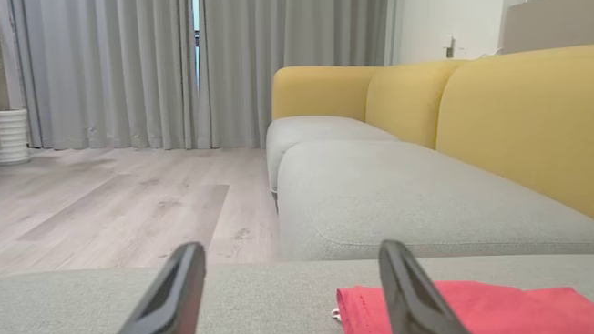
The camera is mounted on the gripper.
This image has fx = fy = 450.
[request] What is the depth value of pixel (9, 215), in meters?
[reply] 1.86 m, roughly.
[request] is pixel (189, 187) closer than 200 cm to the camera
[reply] nope
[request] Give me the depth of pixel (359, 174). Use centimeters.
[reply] Estimated at 104 cm.
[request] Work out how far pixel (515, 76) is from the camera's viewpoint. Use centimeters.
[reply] 125 cm from the camera.
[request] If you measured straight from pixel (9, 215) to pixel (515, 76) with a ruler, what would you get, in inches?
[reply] approx 78 in
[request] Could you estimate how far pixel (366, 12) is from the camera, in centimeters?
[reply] Looks like 371 cm.
